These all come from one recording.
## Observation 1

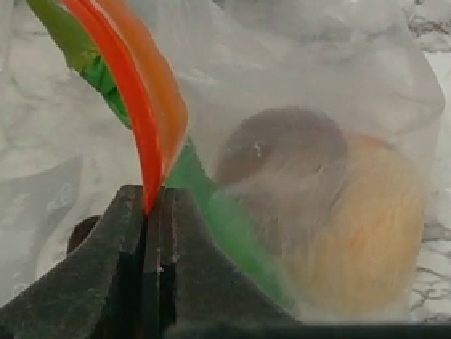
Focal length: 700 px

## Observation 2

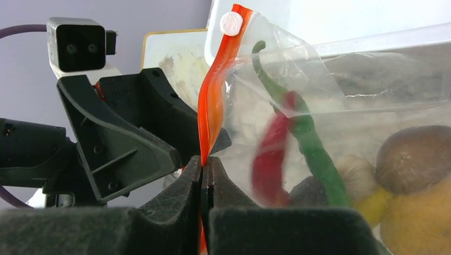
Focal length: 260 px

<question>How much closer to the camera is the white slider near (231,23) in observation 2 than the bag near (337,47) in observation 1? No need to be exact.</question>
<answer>0.22 m.</answer>
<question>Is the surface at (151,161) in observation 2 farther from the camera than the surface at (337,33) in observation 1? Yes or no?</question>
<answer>No.</answer>
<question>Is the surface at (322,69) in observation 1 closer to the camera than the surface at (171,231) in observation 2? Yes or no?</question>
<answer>No.</answer>
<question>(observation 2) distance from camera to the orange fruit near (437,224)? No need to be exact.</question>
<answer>0.24 m.</answer>
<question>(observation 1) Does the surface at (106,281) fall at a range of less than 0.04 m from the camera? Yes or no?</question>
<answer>No.</answer>
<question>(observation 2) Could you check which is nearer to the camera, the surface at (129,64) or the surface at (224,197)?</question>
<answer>The surface at (224,197).</answer>
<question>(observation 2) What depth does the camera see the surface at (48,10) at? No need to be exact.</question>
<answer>0.59 m.</answer>
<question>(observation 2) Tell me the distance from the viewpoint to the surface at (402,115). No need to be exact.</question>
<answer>0.31 m.</answer>
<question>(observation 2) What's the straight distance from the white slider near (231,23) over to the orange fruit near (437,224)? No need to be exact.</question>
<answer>0.25 m.</answer>
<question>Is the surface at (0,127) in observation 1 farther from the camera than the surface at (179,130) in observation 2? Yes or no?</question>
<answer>Yes.</answer>
